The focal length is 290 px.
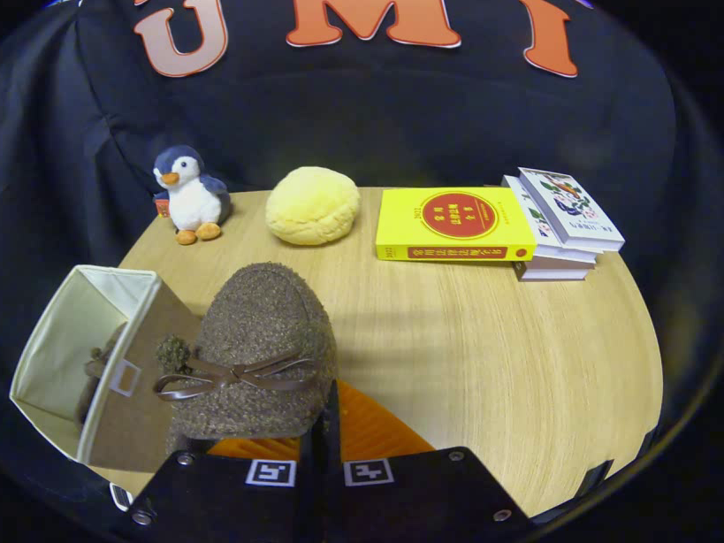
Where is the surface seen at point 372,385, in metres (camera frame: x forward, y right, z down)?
(0.337, 0.017, 0.162)

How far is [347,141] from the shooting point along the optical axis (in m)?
0.615

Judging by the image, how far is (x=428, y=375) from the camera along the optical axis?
0.339m

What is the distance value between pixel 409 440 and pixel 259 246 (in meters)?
0.491

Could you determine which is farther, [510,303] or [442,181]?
[442,181]

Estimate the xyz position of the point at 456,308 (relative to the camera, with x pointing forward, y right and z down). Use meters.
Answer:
(0.399, 0.137, 0.060)

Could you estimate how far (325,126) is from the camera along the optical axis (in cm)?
59.3

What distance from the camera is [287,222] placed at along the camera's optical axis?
17.71 inches

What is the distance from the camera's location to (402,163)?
0.640 metres

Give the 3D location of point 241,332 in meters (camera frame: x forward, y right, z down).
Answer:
(0.129, -0.057, 0.034)

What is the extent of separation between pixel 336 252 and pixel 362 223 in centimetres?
9.2

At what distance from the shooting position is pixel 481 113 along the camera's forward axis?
19.64 inches

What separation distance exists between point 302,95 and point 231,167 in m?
0.348

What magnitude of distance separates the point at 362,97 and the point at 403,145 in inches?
6.12

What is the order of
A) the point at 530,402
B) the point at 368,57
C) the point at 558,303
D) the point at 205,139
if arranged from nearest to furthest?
the point at 530,402
the point at 558,303
the point at 368,57
the point at 205,139

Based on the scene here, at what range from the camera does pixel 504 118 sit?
496 mm

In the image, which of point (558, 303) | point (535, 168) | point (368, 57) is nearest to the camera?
point (558, 303)

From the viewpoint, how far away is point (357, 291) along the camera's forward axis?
0.433 metres

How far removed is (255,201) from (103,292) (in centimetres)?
40.7

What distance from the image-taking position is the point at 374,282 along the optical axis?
1.447 ft

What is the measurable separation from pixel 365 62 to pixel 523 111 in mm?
358

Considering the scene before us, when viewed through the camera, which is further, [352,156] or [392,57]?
[352,156]

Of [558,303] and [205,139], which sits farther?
[205,139]
